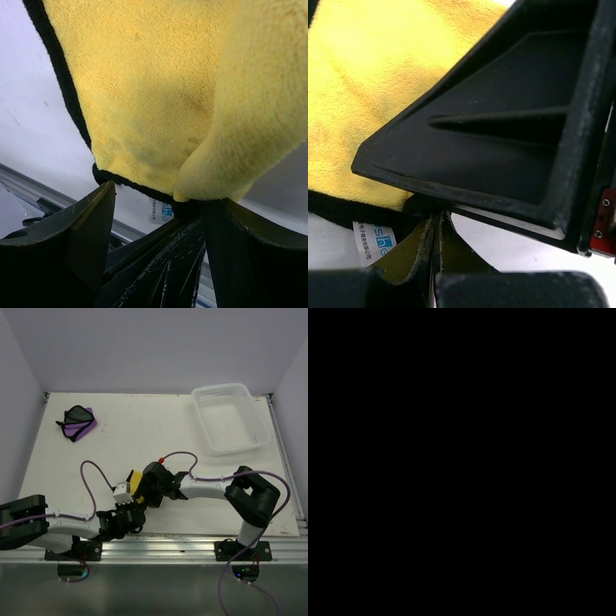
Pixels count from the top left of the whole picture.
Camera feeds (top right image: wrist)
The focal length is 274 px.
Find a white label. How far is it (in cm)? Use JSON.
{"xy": [372, 243], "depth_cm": 13.8}
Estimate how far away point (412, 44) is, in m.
0.153
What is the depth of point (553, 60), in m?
0.077
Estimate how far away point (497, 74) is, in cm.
8.5
